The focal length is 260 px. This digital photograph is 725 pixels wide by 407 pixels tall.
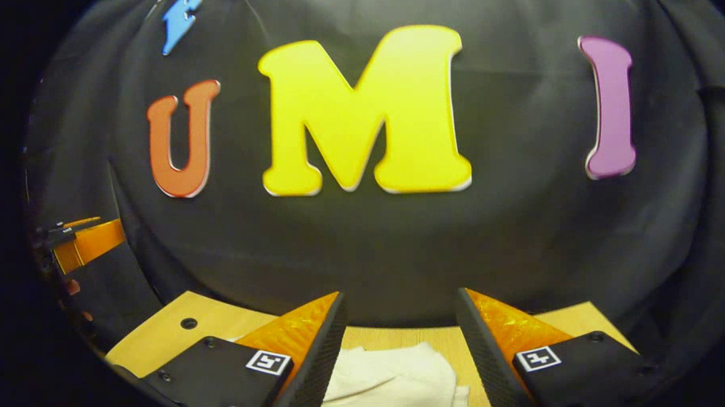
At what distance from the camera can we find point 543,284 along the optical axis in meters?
0.403

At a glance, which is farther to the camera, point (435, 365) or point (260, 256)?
point (260, 256)

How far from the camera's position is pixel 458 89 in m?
0.350

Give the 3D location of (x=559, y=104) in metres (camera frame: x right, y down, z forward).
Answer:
(0.323, -0.186, 0.308)

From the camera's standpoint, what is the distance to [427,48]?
0.342 meters

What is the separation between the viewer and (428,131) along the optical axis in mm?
378

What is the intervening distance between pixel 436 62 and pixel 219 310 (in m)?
0.815

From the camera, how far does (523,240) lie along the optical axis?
38.7 cm

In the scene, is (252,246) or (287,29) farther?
(252,246)

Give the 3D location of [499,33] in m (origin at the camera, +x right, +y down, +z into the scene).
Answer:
(0.226, -0.336, 0.306)

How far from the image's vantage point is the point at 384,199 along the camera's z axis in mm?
424

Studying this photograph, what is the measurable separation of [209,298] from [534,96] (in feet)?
3.132

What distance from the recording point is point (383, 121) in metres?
0.391

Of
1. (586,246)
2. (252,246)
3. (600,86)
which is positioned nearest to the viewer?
(600,86)

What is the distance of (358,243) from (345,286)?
113 mm

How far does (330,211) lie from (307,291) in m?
0.219

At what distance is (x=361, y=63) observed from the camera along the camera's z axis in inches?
14.82
